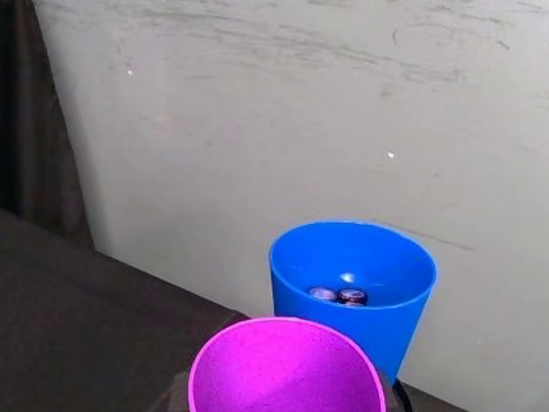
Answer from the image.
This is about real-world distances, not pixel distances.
The point at [0, 274] and the point at [389, 83] are 0.433 m apart.
The camera's distance to the point at [258, 279] is greater than its distance to the point at [0, 274] by 0.351 m.
Along the camera's viewing axis, the point at [196, 26] is 0.661 m out.
Of the point at [246, 228] and the point at [171, 333], the lower depth value goes to the point at [171, 333].
